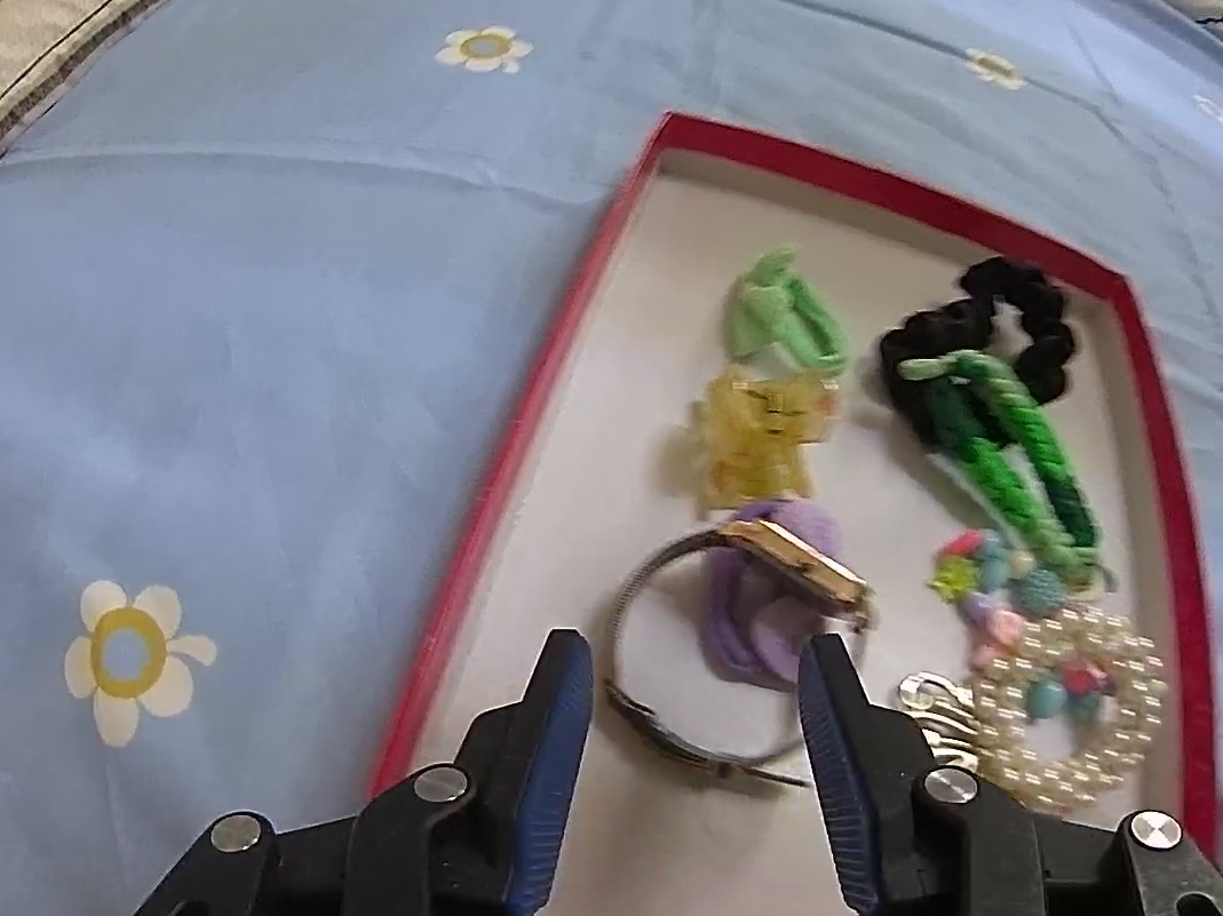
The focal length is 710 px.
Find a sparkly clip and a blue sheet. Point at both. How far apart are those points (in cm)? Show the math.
Sparkly clip: at (755, 425), depth ≈ 18.4 cm
Blue sheet: at (214, 348), depth ≈ 19.0 cm
Gap across the image ≈ 17.5 cm
Depth gap = 19.0 − 18.4 = 0.6 cm
Distance = √(gap across the image² + depth gap²) = √(17.5² + 0.6²) = 17.5 cm
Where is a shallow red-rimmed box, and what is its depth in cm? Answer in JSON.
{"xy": [939, 214], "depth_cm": 26.6}
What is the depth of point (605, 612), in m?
0.176
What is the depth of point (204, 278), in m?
0.203
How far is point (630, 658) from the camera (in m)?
0.170
